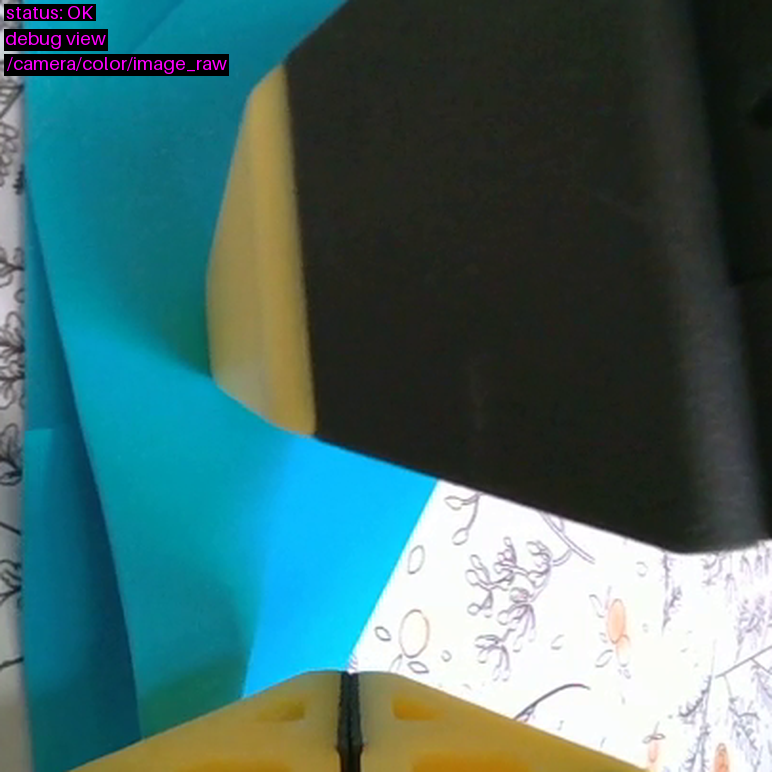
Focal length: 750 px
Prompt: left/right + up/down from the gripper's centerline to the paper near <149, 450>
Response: 3 cm left, 3 cm up

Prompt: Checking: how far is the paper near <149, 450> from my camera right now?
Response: ~10 cm

